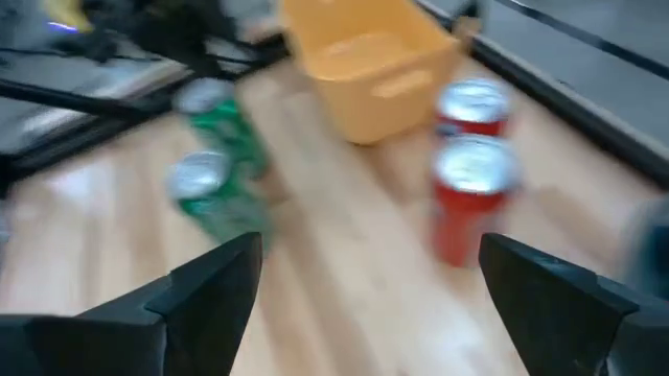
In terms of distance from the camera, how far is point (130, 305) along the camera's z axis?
0.201ft

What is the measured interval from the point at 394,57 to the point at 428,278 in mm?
362

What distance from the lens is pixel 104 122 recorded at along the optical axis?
57.4cm

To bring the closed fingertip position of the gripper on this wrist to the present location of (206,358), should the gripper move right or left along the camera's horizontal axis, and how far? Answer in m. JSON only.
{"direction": "left", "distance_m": 0.040}

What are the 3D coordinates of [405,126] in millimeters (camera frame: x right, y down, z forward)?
(79, -79, 421)

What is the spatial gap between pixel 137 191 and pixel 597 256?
560 millimetres

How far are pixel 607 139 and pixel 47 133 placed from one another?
832 mm

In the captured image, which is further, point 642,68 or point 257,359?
point 642,68

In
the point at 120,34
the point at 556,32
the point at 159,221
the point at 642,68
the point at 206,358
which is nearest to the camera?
the point at 206,358

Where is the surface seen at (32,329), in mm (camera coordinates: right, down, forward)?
(-33, 15, 36)

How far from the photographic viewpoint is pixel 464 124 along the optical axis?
0.27 meters

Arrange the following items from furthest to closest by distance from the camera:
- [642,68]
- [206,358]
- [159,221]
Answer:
[642,68] → [159,221] → [206,358]

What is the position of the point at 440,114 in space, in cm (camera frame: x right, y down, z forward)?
(8.4, -6.5, 28.8)

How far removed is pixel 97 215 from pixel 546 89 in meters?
0.62

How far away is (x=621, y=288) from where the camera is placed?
2.74 inches

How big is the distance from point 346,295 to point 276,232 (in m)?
0.11

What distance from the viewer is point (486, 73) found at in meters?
0.48

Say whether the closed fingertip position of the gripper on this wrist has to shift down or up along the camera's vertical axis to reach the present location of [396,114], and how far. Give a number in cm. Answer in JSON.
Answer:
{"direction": "up", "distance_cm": 10.7}

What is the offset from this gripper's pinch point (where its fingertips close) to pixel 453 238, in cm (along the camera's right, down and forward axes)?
(8.2, 2.1, 17.1)

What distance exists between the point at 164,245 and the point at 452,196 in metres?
0.35

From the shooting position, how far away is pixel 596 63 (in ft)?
5.26

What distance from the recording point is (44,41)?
28.98 inches

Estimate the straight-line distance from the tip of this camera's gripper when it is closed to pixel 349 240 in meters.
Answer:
0.26

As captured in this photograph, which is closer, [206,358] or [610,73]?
[206,358]

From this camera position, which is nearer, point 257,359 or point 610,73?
point 257,359

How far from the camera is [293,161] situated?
0.46 meters

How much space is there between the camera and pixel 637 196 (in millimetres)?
333
